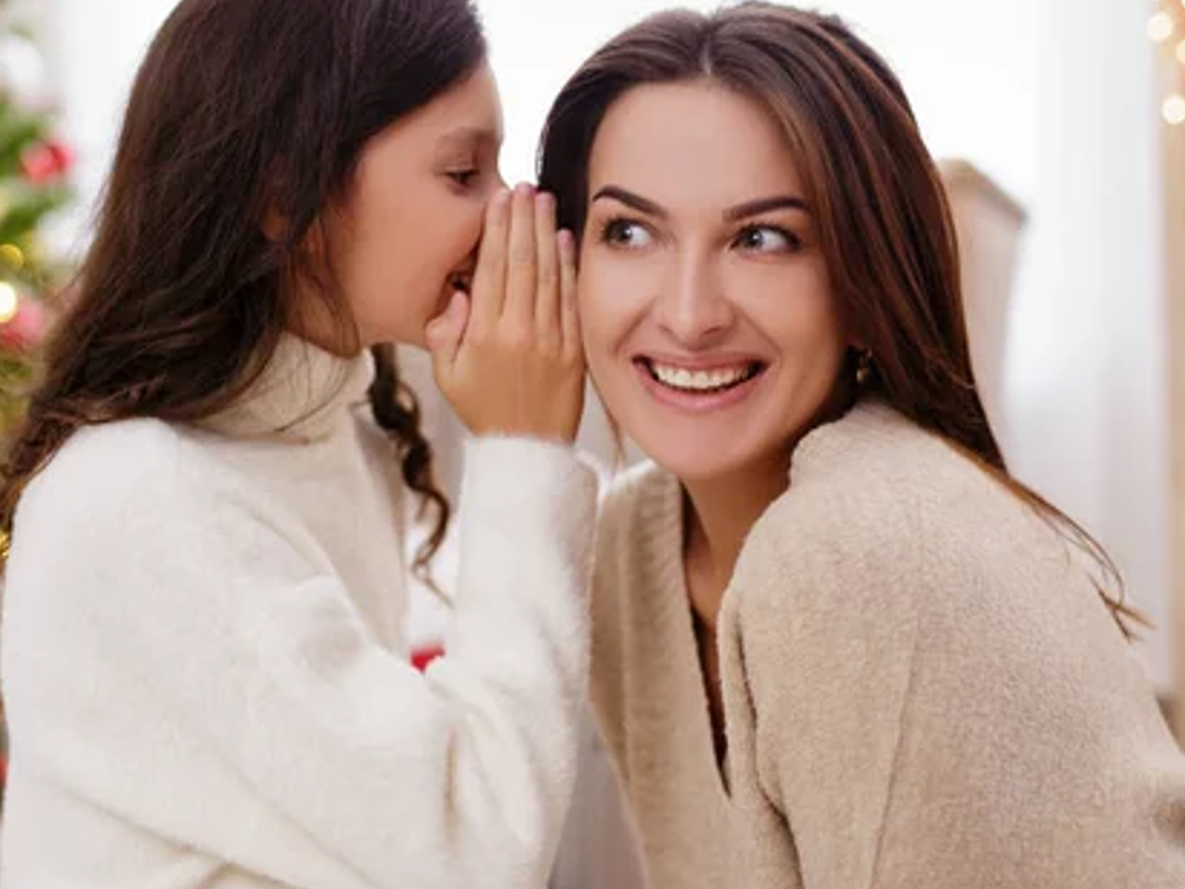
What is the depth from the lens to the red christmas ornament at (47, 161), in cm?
310.0
